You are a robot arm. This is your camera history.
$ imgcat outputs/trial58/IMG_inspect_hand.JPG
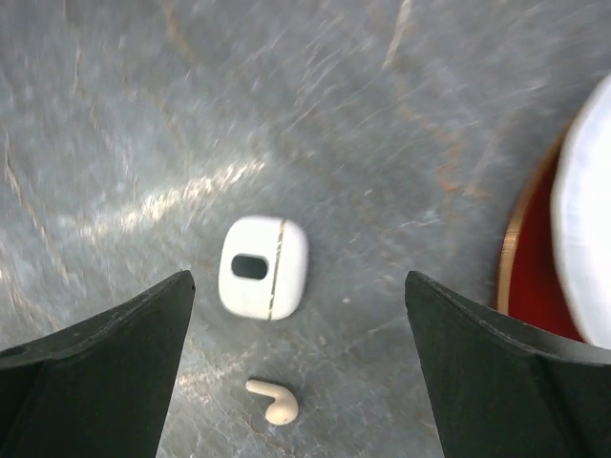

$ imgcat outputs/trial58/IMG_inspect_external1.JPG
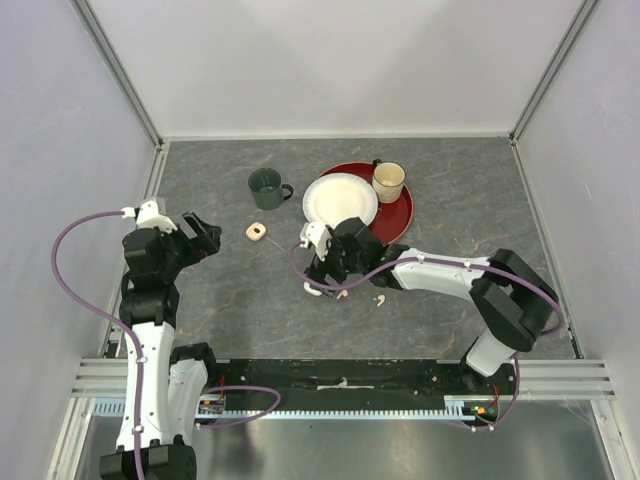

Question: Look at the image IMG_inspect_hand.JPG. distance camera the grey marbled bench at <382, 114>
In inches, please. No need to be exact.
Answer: Seen from the camera, the grey marbled bench at <382, 114> lies at a depth of 9 inches.

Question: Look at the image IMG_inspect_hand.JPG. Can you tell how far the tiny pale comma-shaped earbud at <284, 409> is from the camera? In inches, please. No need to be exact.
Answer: The estimated depth of the tiny pale comma-shaped earbud at <284, 409> from the camera is 8 inches.

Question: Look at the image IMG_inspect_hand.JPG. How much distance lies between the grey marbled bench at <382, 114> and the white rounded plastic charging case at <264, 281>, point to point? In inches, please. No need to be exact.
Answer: The distance of the grey marbled bench at <382, 114> from the white rounded plastic charging case at <264, 281> is about 5 inches.

